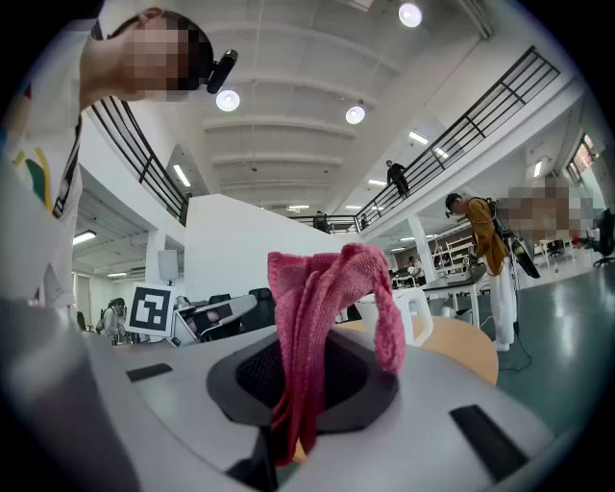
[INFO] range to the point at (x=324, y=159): 16 feet
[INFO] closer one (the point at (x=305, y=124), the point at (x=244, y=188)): the point at (x=305, y=124)
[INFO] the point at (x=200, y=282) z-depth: 8 feet
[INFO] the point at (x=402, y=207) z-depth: 11 feet
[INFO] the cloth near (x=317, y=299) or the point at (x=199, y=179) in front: the cloth near (x=317, y=299)
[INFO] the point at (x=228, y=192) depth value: 17 feet
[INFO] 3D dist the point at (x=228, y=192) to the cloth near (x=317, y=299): 21 feet
